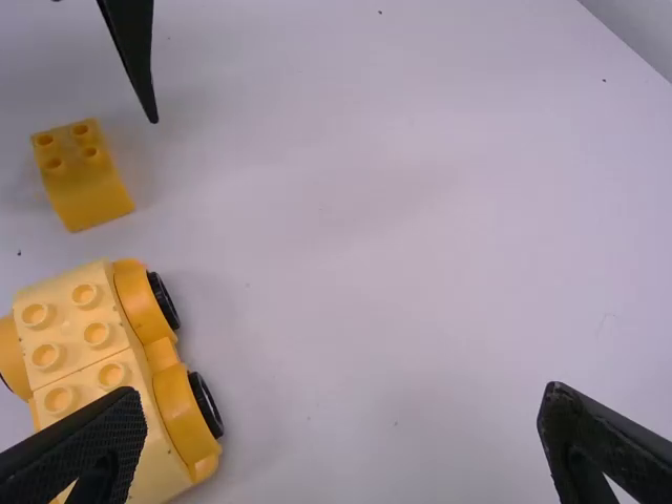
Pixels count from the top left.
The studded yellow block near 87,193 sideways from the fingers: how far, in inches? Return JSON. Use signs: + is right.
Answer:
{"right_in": -4.7}
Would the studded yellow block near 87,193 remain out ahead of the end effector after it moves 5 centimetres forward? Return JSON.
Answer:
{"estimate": true}
